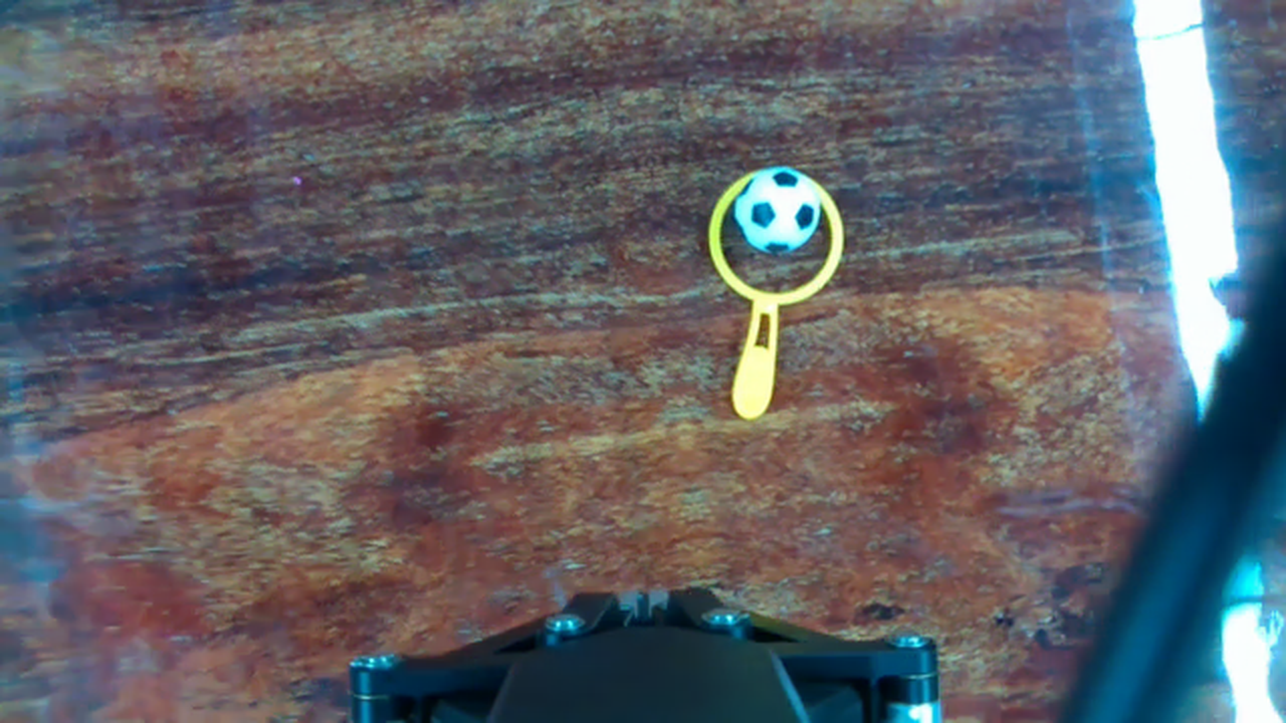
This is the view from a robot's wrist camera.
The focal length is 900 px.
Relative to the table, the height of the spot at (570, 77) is 0 mm.
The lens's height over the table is 392 mm.
